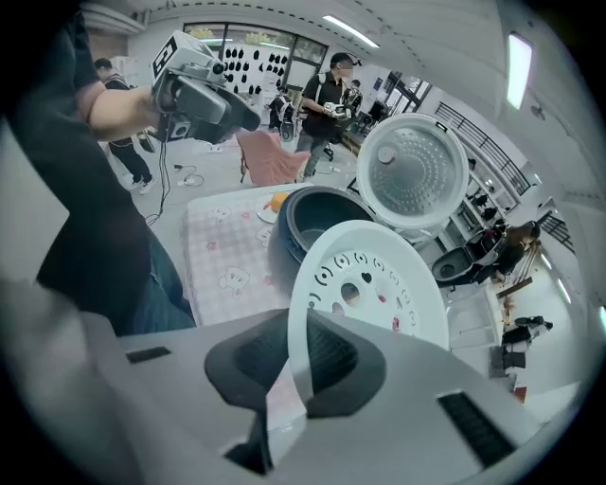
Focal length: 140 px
Which is at a greater distance from the camera, the spot at (429, 251) or the steamer tray located at (371, 285)?
=> the spot at (429, 251)
Which is at a greater distance from the camera, the spot at (392, 248) or the spot at (258, 183)?
=> the spot at (258, 183)
Which is at a greater distance from the camera, the spot at (409, 258) or the spot at (203, 193)?
=> the spot at (203, 193)
Which is at a greater distance from the camera, the spot at (384, 284) or the spot at (270, 118)?
=> the spot at (270, 118)
What distance is there between the spot at (203, 193) and the steamer tray located at (371, 285), in centimetres? Roughly is fine.
=> approx. 195 cm
